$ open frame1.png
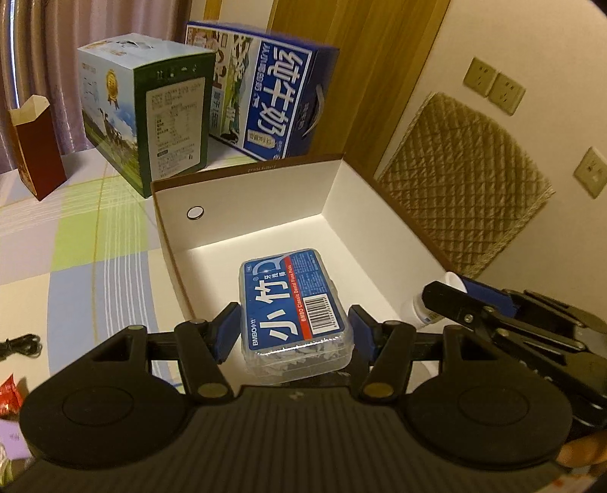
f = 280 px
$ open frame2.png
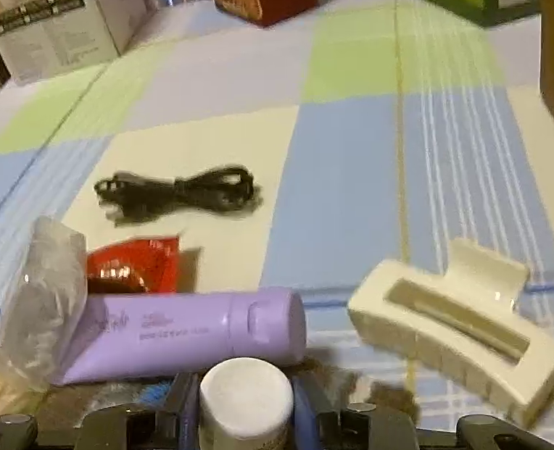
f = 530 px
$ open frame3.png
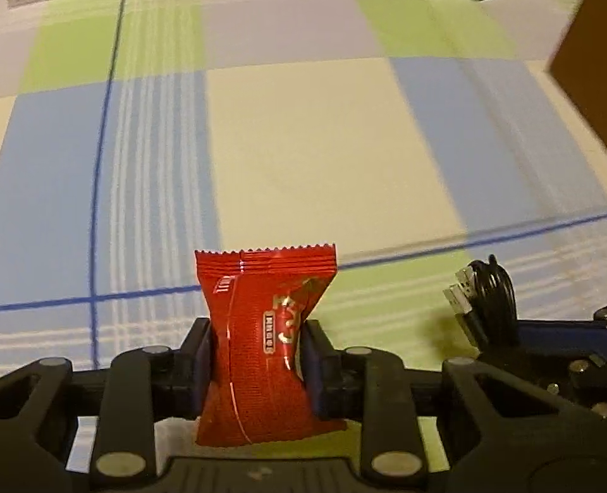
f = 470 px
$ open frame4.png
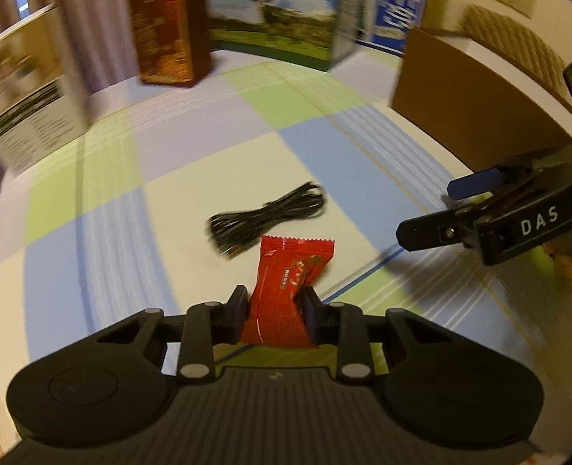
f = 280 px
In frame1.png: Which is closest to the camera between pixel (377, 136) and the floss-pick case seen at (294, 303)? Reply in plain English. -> That's the floss-pick case seen at (294, 303).
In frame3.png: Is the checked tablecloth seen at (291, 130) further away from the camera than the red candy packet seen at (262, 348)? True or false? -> true
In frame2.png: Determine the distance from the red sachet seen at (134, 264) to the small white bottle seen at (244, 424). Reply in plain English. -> Around 15.0 cm.
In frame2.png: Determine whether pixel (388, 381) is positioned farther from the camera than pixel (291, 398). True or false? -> true
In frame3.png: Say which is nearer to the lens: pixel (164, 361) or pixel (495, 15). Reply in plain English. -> Pixel (164, 361) is closer to the camera.
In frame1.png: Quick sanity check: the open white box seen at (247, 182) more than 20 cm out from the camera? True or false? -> true
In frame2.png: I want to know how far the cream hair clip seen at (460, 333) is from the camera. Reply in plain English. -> Around 19.7 cm.
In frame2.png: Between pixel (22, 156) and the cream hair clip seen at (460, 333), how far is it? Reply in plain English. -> I'd say 37.0 cm.
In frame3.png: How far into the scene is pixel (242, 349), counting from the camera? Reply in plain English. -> Approximately 13.7 cm.
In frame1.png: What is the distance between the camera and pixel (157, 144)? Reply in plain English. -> It's roughly 33.3 cm from the lens.
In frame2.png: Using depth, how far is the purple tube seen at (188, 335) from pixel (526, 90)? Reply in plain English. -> Close to 27.7 cm.
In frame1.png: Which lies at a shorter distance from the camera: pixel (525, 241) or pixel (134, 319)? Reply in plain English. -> It looks like pixel (134, 319) is nearer.
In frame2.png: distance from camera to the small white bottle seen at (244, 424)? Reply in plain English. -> Roughly 11.5 cm.
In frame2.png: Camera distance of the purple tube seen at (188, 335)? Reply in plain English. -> The depth is 19.9 cm.
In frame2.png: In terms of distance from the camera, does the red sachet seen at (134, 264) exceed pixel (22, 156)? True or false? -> false
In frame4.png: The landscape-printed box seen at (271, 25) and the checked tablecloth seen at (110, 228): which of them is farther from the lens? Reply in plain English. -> The landscape-printed box is the farther one.
